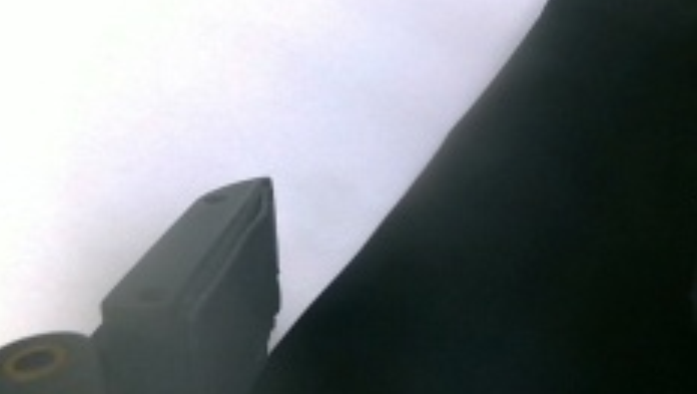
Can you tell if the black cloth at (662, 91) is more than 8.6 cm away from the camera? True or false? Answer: true
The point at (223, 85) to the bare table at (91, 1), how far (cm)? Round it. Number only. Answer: 4
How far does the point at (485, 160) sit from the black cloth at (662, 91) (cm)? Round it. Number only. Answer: 5
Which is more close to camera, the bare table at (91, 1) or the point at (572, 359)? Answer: point at (572, 359)
